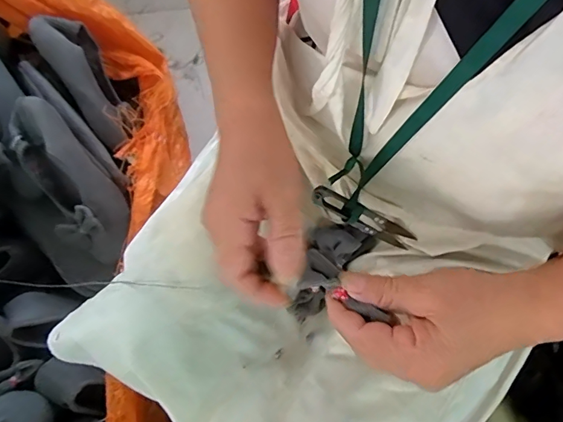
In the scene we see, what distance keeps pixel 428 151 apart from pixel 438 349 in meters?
0.120

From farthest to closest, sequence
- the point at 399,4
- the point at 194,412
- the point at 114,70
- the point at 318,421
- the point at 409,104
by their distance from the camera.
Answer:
the point at 114,70 → the point at 194,412 → the point at 318,421 → the point at 409,104 → the point at 399,4

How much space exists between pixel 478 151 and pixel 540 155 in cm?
3.4

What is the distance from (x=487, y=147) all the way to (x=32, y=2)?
70.0 cm

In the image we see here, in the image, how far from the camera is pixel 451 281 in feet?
0.889

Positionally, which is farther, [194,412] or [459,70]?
[194,412]

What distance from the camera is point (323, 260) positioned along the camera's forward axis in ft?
1.031

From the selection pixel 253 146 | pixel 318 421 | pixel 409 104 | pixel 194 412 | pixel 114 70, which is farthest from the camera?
pixel 114 70

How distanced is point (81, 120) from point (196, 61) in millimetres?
471

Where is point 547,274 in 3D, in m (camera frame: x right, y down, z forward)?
(0.163, 0.039, 0.269)

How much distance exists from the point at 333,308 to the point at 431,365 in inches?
2.80

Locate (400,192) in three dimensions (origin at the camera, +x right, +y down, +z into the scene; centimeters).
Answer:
(9.1, -1.4, 33.9)

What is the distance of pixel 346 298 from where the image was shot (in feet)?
0.975

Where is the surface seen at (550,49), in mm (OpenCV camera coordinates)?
(112, -67, 182)

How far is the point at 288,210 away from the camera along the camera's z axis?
289 millimetres

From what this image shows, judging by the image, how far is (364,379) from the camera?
0.372m

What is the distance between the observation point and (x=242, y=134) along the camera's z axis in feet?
1.014

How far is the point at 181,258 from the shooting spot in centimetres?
40.1

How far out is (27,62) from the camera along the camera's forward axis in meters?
0.688

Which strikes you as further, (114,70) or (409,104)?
(114,70)

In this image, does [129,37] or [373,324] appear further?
[129,37]

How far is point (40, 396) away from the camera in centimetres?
61.7

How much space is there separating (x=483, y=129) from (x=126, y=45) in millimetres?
640
